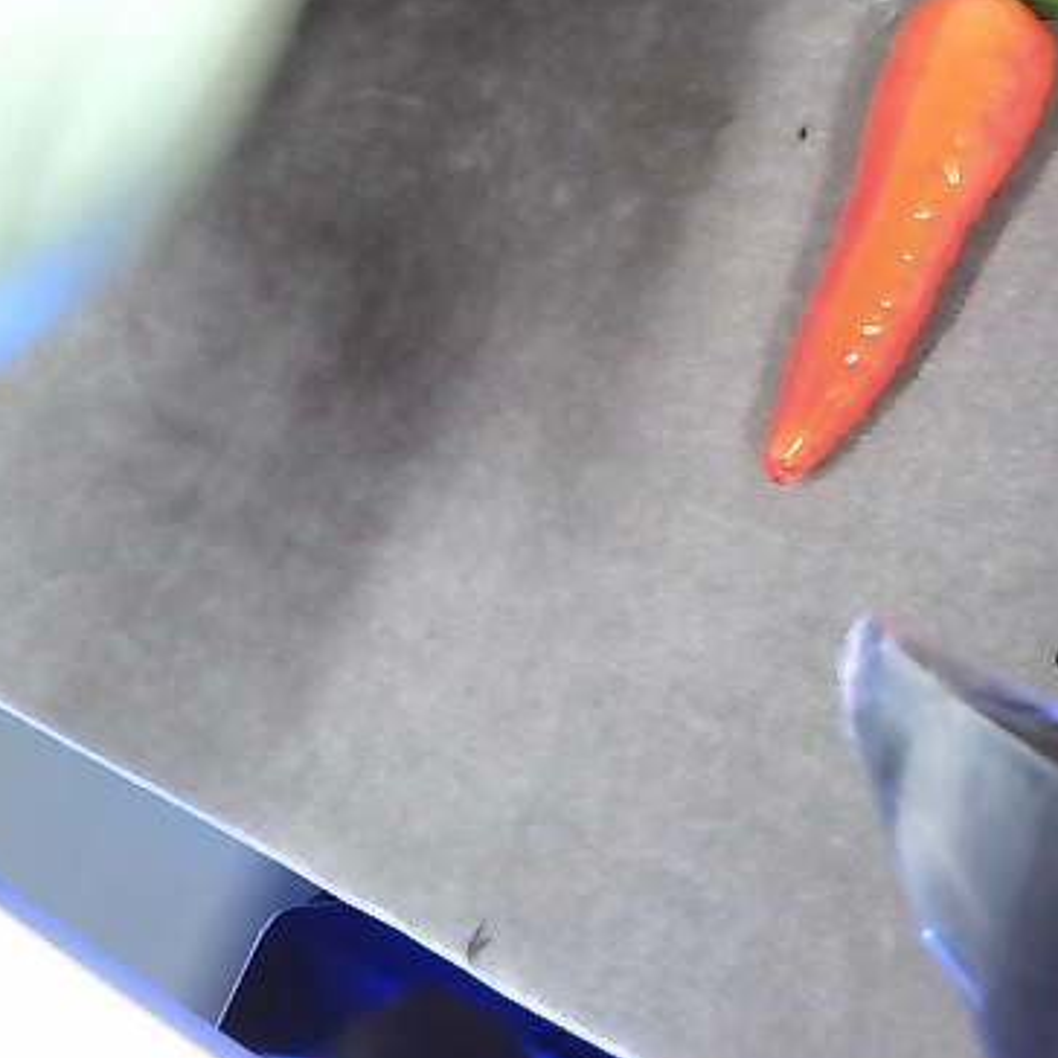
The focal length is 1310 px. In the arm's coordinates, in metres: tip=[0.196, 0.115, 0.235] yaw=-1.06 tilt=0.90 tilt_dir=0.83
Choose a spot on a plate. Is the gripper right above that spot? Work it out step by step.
Plate: at (65, 30)
Spot straight below the gripper: (737, 902)
Gap right in the picture ≈ -0.138 m
Gap up in the picture ≈ 0.212 m
Picture right, in the arm's axes = (cos(yaw), sin(yaw)) = (cos(-1.06), sin(-1.06)) = (0.489, -0.872)
Picture up, in the arm's axes = (-sin(yaw), cos(yaw)) = (0.872, 0.489)
Move = gap right × picture right + gap up × picture up = -0.138 × (0.489, -0.872) + 0.212 × (0.872, 0.489) = (0.117, 0.224) m
Target = tip + move = (0.196, 0.115) + (0.117, 0.224) = (0.313, 0.339) m
Length of the move = √(0.117² + 0.224²) = 0.253 m
Lined up (within 0.02 m)? 0.253 ≥ 0.02, so no
